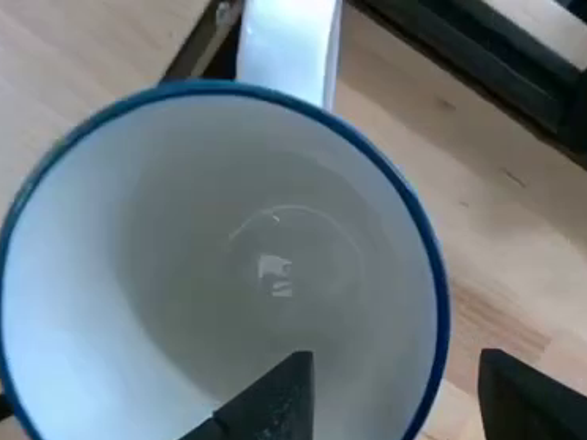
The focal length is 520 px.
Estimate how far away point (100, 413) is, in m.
0.102
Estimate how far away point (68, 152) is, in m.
0.093
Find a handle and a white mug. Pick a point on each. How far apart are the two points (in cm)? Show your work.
Handle: at (287, 52), depth ≈ 9.7 cm
White mug: at (182, 221), depth ≈ 10.8 cm
Difference across the image ≈ 3.9 cm
Depth difference = 10.8 − 9.7 = 1.1 cm
Straight-line distance = √(difference across the image² + depth difference²) = √(3.9² + 1.1²) = 4.1 cm
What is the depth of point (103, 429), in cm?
10.1
